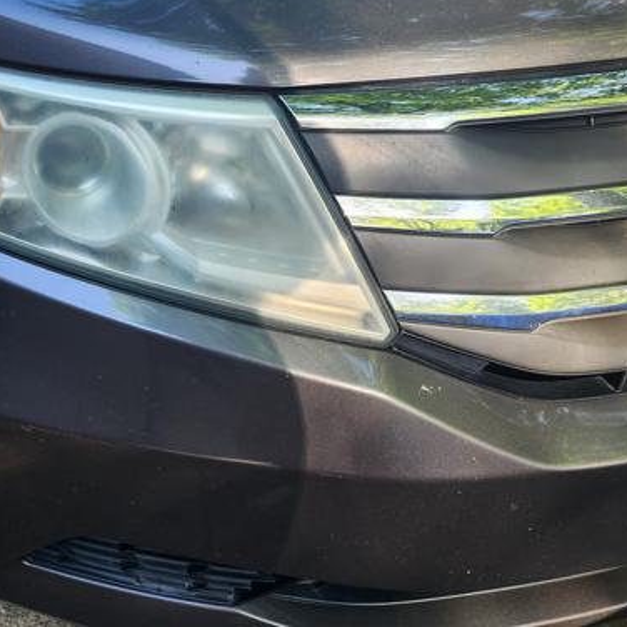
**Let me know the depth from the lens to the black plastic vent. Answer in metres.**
1.3 m

